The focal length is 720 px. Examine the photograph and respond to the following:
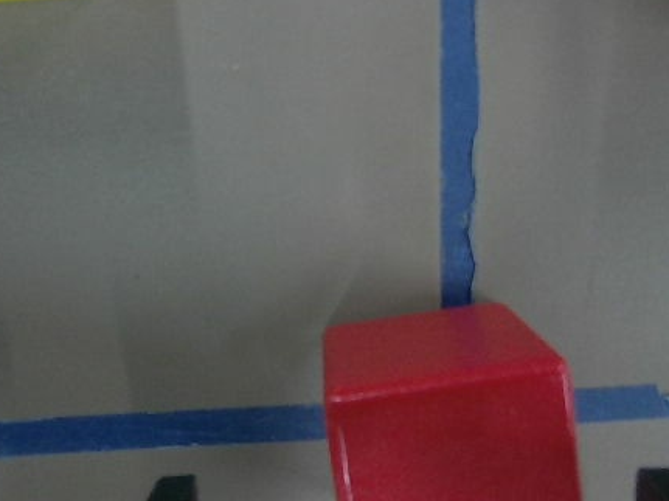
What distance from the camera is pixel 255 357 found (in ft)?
0.62

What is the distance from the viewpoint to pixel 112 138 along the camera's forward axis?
0.579 feet

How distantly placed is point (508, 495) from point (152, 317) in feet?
0.32

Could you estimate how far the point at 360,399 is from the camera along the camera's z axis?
0.14 m

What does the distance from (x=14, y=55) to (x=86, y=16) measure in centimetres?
1.9

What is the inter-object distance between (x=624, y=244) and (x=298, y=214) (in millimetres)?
85

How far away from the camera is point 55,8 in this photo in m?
0.17

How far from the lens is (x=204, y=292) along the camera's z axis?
0.18 m

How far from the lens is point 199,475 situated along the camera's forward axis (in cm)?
19.2

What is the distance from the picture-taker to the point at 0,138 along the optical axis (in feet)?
0.57

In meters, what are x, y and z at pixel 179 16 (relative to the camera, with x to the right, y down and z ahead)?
(-0.037, -0.056, 0.172)

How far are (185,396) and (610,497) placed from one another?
4.70 inches

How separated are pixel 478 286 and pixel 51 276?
108 millimetres

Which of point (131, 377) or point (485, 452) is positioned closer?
point (485, 452)

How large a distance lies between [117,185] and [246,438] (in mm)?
73

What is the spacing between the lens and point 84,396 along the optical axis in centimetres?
18.7

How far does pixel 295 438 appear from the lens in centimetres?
19.2

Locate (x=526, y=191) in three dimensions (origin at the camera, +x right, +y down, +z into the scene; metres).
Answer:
(0.049, -0.015, 0.183)

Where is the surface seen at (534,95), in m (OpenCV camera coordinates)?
(0.050, -0.039, 0.179)

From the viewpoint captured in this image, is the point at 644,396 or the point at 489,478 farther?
the point at 644,396

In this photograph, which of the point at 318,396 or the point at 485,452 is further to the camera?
the point at 318,396
